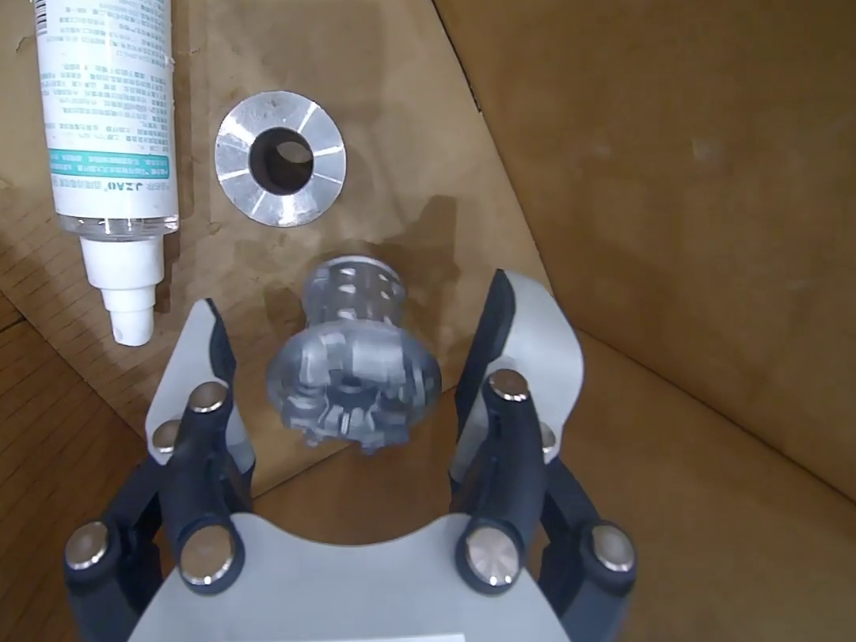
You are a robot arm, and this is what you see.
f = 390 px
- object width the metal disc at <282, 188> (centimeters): 4.9
